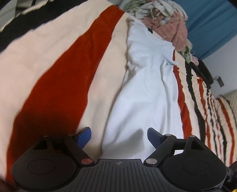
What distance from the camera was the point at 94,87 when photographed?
0.629ft

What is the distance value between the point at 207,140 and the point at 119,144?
0.57 metres

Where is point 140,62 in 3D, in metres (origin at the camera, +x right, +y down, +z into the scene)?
(0.054, -0.102, 0.269)

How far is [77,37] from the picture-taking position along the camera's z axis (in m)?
0.21

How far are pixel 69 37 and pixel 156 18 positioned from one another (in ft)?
3.89

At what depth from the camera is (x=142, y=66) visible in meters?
0.26

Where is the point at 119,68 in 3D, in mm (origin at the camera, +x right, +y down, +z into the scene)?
(0, -77, 246)

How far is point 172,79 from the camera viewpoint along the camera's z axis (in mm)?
373

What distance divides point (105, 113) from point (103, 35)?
9.31 inches

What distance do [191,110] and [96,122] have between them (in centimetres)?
45.3

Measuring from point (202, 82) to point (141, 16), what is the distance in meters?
0.95

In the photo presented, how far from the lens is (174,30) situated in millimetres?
894

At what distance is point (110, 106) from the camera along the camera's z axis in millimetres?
191

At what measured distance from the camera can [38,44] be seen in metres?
0.15

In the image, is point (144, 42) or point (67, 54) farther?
point (144, 42)

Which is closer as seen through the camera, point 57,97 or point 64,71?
point 57,97

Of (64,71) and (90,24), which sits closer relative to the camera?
(64,71)

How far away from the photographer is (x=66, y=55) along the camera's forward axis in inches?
7.10

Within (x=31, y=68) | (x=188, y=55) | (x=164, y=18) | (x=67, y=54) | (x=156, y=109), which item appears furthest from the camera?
(x=188, y=55)

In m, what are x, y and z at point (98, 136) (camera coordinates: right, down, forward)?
(-0.032, 0.052, 0.158)

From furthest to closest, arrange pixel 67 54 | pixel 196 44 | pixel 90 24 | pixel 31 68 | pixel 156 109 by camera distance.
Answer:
pixel 196 44 → pixel 90 24 → pixel 156 109 → pixel 67 54 → pixel 31 68

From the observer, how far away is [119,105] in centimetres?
19.2

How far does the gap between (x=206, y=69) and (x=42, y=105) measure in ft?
7.11
